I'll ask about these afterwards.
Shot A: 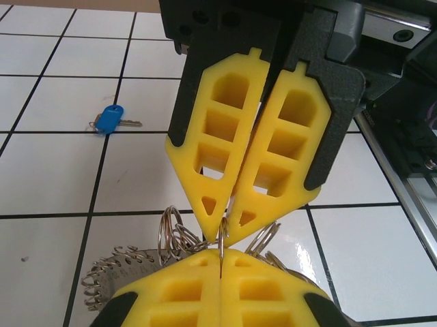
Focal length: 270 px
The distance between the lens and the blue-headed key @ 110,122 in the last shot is 298 mm.
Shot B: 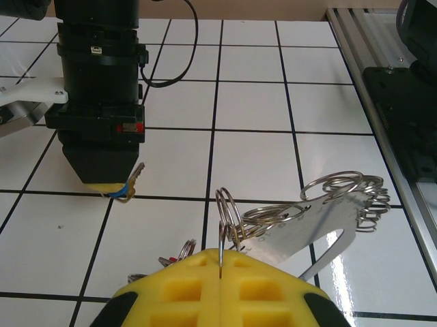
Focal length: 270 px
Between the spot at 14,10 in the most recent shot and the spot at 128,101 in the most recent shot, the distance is 90 mm.
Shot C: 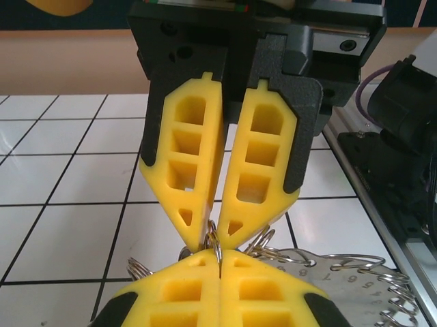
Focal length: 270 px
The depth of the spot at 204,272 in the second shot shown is 75 mm.
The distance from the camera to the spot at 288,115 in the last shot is 94 mm.
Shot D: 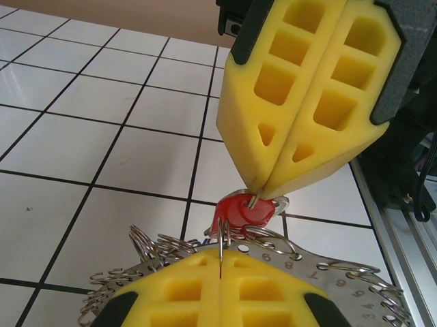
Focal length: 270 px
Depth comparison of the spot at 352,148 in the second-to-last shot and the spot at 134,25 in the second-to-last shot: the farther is the spot at 352,148 in the second-to-last shot.
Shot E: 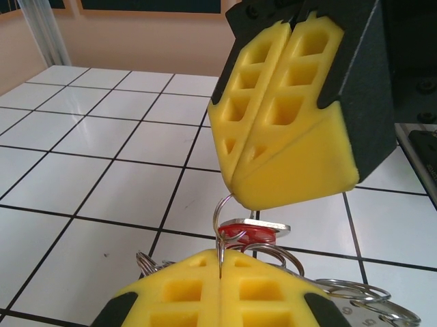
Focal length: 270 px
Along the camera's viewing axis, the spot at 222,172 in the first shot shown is 98 mm out.
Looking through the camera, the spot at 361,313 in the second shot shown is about 217 mm away.
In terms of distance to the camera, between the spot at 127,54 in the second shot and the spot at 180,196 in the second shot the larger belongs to the spot at 180,196 in the second shot.
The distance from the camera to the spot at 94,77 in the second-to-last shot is 408 mm.
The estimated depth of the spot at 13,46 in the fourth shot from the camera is 433 mm.
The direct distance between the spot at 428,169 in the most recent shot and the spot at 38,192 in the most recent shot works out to 495 mm.
